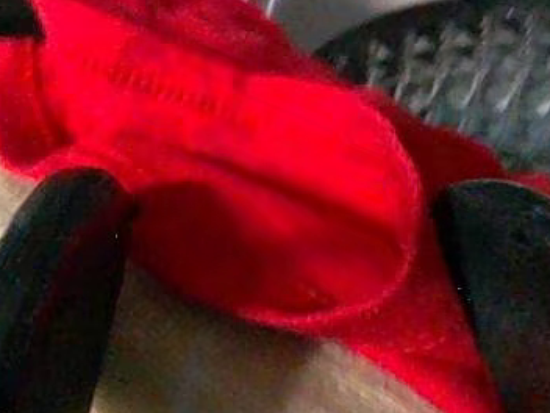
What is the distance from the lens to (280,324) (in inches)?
3.64

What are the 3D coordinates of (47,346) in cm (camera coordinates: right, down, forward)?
(-2.4, 1.4, 6.5)

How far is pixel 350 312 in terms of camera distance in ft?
0.294

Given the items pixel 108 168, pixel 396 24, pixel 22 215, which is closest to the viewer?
pixel 22 215

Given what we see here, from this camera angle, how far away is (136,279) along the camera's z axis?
9.9cm

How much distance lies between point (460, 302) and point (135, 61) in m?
0.070

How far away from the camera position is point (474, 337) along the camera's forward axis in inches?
3.67

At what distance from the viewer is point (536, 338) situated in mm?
80

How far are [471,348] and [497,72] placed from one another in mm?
412

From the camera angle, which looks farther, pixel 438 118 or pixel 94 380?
pixel 438 118

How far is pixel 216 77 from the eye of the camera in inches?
4.39

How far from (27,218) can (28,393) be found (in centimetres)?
2.3

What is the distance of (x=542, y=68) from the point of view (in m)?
0.452

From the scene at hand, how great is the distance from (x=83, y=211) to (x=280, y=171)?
36mm

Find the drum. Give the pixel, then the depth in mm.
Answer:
[544, 75], 457 mm

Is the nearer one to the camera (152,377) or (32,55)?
(152,377)

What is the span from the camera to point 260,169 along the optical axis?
106 millimetres

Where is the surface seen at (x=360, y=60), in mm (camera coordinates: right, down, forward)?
(60, -103, 443)
